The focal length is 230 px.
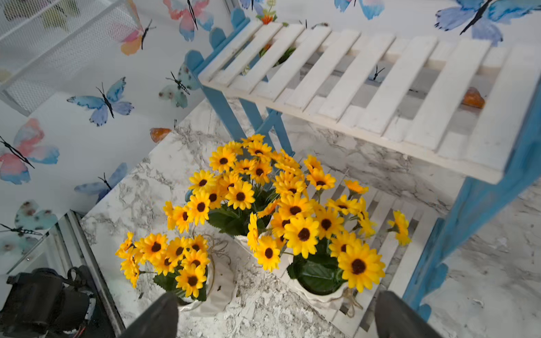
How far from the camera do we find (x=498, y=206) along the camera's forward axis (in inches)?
5.48

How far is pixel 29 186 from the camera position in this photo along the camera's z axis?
1.894 ft

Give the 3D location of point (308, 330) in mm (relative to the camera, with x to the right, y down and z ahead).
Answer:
(57, 226, 340)

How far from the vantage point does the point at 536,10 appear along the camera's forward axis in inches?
13.21

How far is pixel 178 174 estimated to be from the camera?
1.966 feet

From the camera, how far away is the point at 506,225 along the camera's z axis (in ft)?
1.104

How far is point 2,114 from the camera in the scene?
1.651 feet

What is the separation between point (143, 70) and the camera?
26.04 inches

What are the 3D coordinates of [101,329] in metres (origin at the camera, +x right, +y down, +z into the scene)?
(-0.319, 0.282, 0.429)

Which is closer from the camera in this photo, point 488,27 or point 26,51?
point 488,27

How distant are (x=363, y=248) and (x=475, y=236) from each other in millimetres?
254

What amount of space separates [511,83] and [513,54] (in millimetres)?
28

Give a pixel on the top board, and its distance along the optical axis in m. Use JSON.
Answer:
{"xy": [386, 88], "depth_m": 0.171}

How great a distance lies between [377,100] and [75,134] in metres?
0.732

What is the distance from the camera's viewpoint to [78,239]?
58.3 centimetres

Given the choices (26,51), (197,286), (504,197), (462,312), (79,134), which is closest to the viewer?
(504,197)

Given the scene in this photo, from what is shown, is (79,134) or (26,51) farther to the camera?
(79,134)

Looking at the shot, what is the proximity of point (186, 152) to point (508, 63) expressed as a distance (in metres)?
0.617
